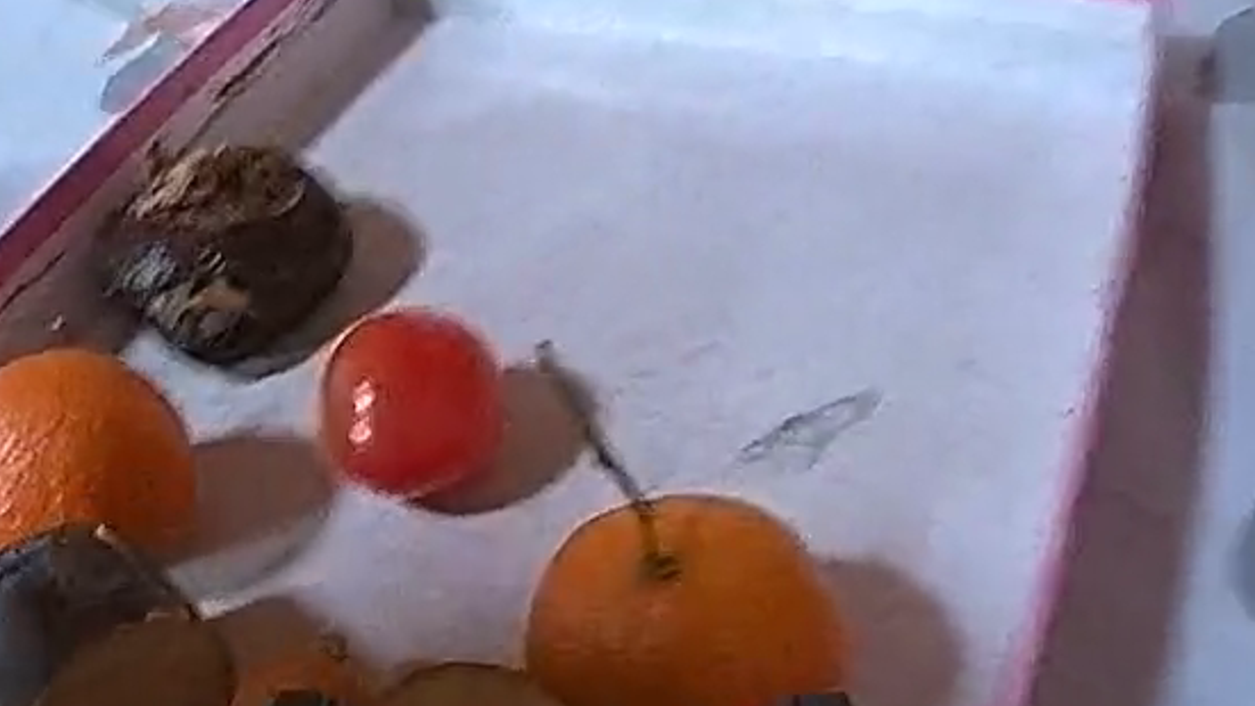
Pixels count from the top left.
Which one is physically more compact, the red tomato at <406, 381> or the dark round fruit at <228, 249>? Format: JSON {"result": "red tomato"}
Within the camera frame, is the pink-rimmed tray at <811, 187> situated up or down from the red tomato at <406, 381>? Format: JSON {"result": "up"}
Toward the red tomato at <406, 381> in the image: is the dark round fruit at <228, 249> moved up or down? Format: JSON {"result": "down"}
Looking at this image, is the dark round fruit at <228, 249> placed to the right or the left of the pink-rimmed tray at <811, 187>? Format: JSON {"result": "left"}
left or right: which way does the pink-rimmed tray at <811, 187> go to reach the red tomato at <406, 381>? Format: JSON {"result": "left"}
